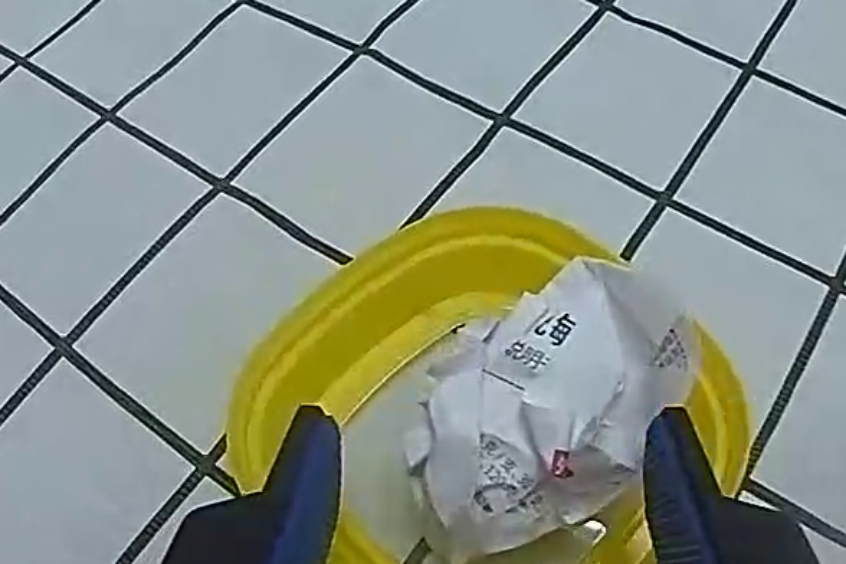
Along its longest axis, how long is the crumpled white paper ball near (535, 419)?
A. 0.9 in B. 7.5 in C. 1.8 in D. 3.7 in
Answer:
C
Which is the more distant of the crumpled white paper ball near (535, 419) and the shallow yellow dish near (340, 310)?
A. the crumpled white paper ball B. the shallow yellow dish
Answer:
B
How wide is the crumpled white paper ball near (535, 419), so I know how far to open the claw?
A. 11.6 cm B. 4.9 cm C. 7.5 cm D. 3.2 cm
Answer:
D
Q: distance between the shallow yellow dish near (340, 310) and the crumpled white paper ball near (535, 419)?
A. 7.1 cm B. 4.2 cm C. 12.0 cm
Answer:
B
